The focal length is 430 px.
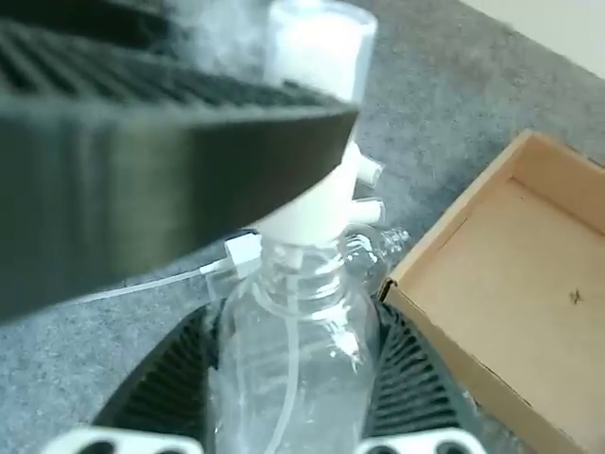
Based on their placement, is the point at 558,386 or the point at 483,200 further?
the point at 483,200

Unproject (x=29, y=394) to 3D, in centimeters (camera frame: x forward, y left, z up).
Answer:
(20.7, 13.8, -8.2)

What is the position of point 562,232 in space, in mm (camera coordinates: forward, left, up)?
(277, -161, -3)

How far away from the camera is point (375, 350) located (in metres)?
0.106

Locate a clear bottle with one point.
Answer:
(288, 359)

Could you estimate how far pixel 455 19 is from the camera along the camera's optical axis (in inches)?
16.22

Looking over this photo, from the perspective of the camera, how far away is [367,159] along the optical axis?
0.942 feet

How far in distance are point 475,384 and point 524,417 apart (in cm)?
2.4

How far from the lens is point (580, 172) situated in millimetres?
266

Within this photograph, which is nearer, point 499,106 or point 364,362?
point 364,362

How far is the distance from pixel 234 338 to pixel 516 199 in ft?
0.809

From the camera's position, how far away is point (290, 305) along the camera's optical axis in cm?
9.9

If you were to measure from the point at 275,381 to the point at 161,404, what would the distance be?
0.099ft

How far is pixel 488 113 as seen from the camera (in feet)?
1.116

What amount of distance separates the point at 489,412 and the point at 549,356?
5.0cm

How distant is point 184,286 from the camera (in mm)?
244

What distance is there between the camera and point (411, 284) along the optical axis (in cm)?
25.0

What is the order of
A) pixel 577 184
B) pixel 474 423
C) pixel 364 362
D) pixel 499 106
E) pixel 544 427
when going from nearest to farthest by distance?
pixel 474 423 < pixel 364 362 < pixel 544 427 < pixel 577 184 < pixel 499 106
